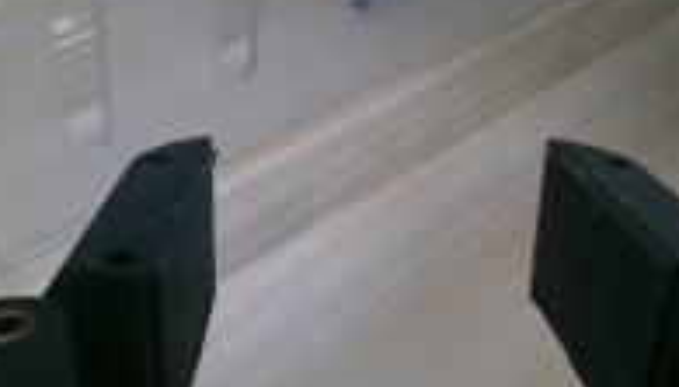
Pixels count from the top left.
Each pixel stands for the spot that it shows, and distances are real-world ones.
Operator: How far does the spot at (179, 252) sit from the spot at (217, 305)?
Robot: around 3.8 inches
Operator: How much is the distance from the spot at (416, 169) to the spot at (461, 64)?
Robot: around 1.8 inches
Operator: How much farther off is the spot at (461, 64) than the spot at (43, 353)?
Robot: around 6.7 inches
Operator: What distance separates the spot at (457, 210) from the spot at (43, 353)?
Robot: around 5.8 inches
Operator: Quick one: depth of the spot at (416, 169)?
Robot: around 8.3 inches
